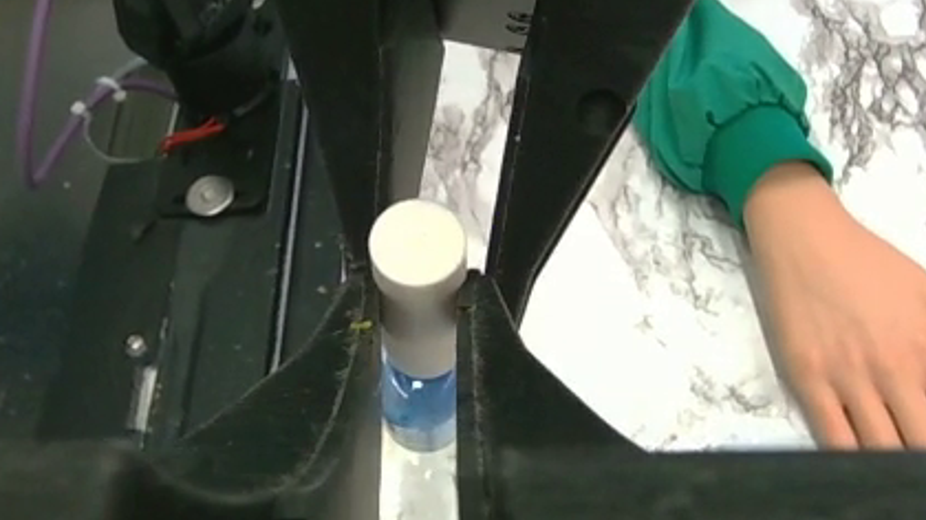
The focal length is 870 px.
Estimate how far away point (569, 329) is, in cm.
45.1
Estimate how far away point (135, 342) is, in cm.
48.0
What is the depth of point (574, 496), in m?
0.041
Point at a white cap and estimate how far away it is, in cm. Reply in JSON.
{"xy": [420, 236], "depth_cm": 13.1}
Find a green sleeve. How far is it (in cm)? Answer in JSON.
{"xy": [717, 120], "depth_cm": 44.2}
